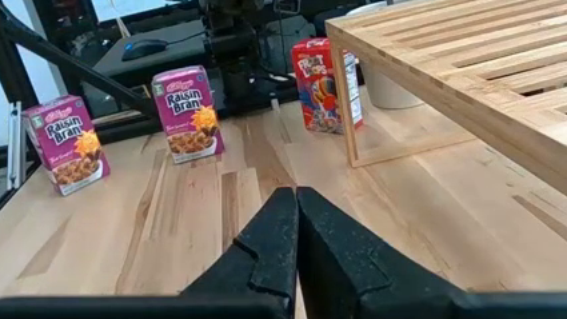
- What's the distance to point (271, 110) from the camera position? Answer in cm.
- 75.7 centimetres.
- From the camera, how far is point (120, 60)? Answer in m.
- 1.223 metres.
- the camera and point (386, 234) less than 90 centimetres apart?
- Yes.
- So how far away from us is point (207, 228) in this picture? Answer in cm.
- 45.2 centimetres.
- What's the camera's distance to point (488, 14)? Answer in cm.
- 33.2 centimetres.
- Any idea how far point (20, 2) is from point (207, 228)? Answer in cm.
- 351.7 centimetres.
